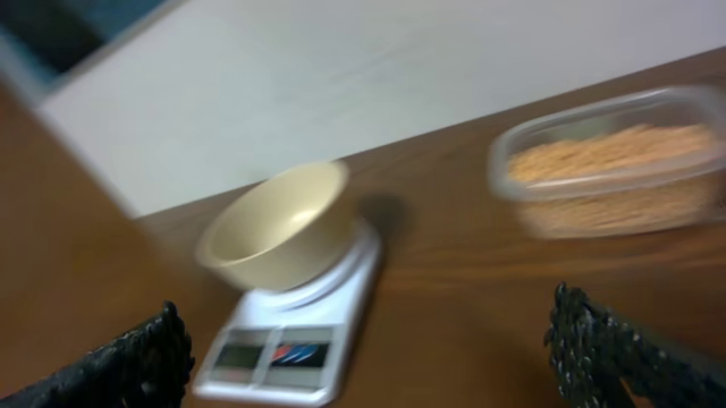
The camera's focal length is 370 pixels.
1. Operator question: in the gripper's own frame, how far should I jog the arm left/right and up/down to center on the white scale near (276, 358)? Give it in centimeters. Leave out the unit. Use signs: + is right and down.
(-7.5, 19.2)
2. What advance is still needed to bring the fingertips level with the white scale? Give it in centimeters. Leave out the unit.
16.7
